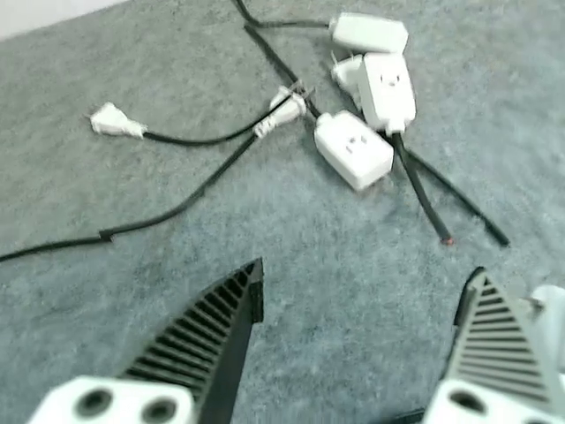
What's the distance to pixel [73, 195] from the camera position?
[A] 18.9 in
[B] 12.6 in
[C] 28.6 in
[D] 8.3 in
B
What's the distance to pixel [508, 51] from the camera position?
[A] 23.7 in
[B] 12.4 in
B
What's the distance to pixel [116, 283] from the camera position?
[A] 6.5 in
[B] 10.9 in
B
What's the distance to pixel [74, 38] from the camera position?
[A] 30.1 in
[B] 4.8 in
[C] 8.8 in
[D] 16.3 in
D
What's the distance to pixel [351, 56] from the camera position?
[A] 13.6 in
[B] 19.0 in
A
